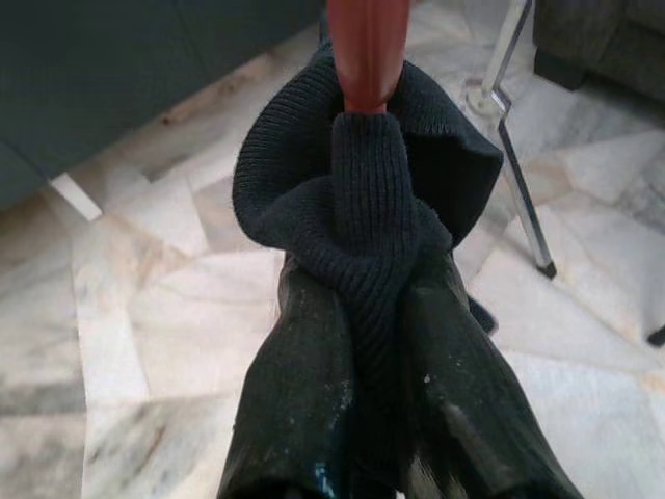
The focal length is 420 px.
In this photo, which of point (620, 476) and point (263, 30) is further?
point (263, 30)

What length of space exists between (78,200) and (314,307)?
3.300ft

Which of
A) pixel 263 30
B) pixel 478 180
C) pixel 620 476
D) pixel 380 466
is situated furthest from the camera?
pixel 263 30

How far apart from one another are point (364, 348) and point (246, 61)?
926mm

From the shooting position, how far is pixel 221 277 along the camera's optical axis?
2.818ft

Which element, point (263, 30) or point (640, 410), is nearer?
point (640, 410)

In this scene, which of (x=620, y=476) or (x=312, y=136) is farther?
(x=620, y=476)

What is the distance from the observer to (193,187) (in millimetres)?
993

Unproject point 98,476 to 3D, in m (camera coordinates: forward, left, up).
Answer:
(0.683, 0.387, -0.368)

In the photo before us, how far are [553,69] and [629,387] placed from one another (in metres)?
0.745

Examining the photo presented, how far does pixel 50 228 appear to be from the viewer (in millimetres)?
972

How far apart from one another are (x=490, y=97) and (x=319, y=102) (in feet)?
1.944

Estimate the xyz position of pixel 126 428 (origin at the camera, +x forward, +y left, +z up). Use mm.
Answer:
(719, 359, -305)

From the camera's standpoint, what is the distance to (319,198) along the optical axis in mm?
78

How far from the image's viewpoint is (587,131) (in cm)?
94.5

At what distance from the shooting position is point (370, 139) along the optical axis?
7.0 centimetres

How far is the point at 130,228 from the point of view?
0.950 metres

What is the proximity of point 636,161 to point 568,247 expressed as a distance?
0.920ft

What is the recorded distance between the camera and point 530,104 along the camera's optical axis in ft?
3.306

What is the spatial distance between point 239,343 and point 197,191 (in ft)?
1.318

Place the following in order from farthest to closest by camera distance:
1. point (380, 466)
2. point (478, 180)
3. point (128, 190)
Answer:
1. point (128, 190)
2. point (478, 180)
3. point (380, 466)

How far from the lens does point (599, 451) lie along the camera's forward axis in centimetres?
63.2

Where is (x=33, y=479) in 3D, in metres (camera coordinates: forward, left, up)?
(0.690, 0.497, -0.376)
